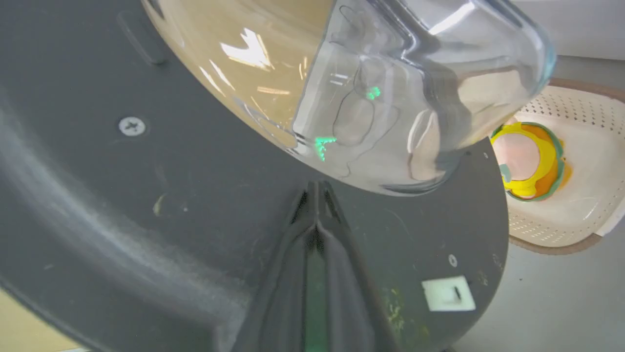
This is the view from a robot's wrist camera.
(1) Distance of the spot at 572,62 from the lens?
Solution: Estimated at 36.3 cm.
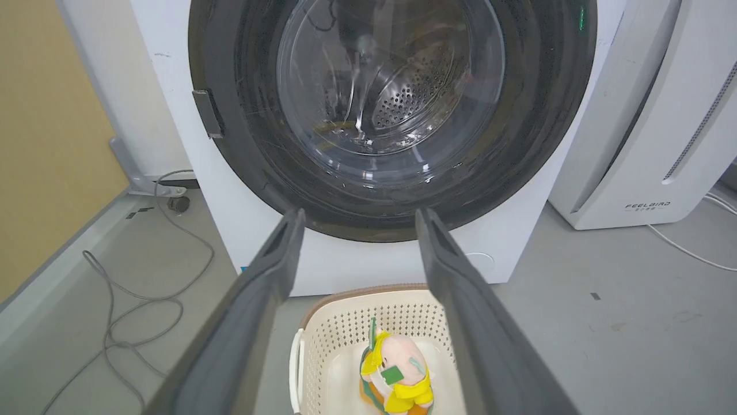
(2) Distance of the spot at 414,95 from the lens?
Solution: Estimated at 43.5 cm.
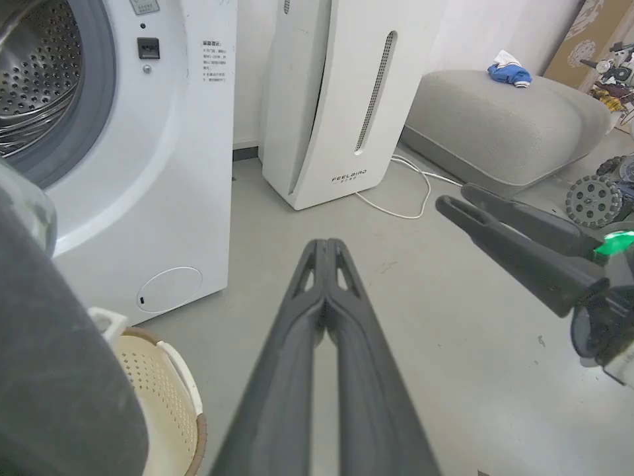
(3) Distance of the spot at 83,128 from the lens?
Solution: Estimated at 36.3 cm.
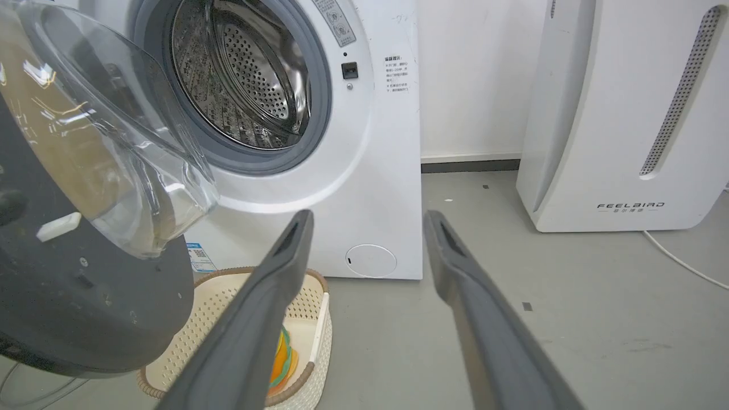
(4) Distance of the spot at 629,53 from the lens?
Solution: Estimated at 43.9 cm.
